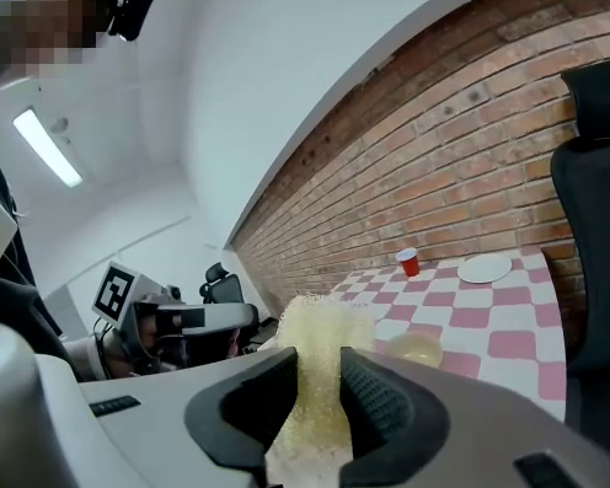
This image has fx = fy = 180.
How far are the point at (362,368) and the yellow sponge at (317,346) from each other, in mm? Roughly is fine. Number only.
41
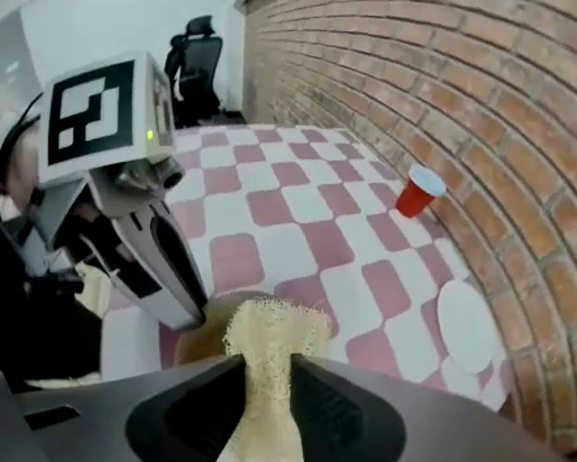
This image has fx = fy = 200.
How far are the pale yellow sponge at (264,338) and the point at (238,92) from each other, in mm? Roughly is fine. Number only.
2977
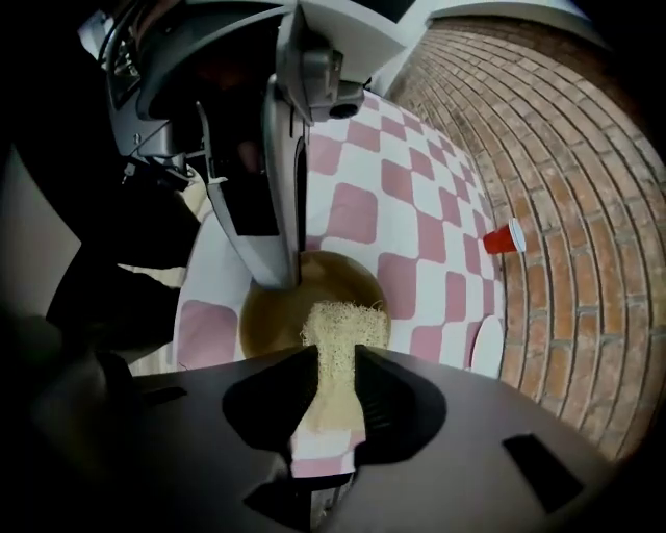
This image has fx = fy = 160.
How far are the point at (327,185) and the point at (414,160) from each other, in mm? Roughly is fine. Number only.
224
